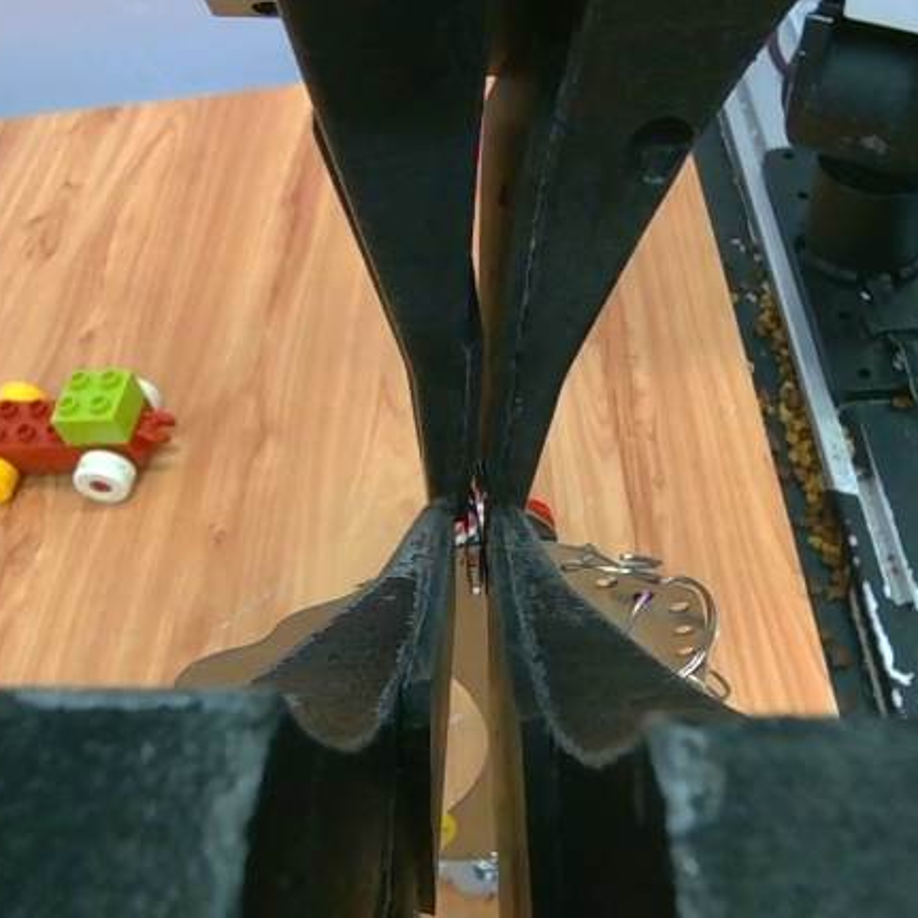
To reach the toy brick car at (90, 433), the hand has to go left.
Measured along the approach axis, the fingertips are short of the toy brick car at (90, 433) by 187 mm.
